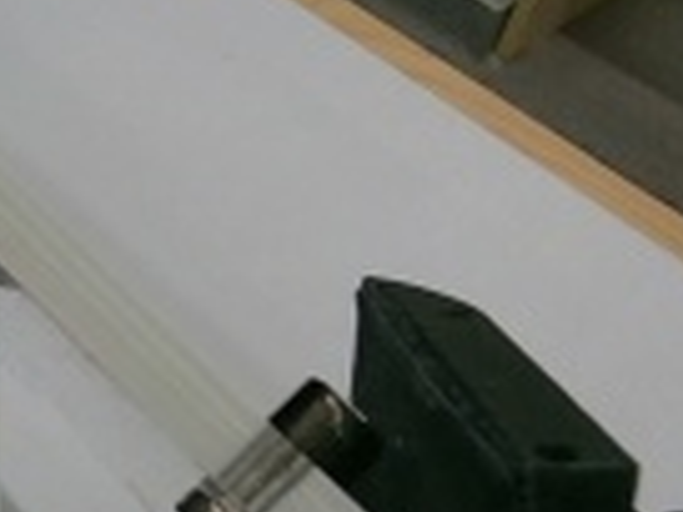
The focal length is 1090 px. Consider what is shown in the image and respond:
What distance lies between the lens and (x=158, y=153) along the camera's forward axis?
1.367 feet

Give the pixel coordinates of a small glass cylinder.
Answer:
(273,474)

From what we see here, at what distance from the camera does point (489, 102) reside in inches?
20.04

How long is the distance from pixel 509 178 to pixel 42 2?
0.208m

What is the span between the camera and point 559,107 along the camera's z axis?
5.234 ft

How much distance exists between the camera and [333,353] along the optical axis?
0.370m

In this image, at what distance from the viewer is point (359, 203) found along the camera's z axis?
1.395 feet

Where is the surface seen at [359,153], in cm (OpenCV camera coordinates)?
(0.5, -4.0, 44.5)

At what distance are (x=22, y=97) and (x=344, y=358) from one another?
16.5 cm

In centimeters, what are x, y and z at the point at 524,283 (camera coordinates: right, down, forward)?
(6.3, 1.0, 41.8)

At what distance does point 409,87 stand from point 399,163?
0.050 metres

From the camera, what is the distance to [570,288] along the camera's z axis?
1.385ft

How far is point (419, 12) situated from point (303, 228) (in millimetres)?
1298

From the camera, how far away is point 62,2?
46.8 cm

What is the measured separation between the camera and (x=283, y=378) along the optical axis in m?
0.357

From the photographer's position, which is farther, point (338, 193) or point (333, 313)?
point (338, 193)
